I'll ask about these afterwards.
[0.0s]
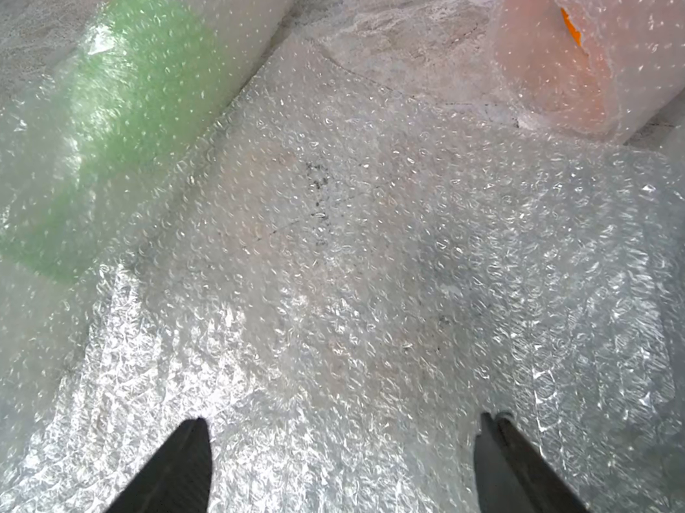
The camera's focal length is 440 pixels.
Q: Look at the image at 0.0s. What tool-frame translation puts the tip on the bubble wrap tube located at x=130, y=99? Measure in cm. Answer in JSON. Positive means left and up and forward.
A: {"left_cm": 11.7, "up_cm": 2.2, "forward_cm": 18.5}
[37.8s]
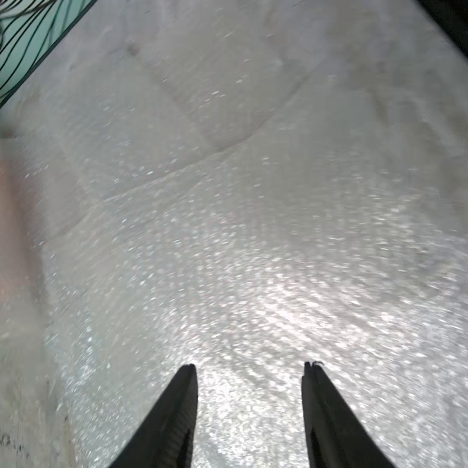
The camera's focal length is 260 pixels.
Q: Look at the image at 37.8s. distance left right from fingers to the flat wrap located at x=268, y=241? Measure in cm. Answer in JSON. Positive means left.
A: {"left_cm": -2.3}
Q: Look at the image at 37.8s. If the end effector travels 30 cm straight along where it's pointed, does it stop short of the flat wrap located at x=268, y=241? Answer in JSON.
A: {"estimate": false}
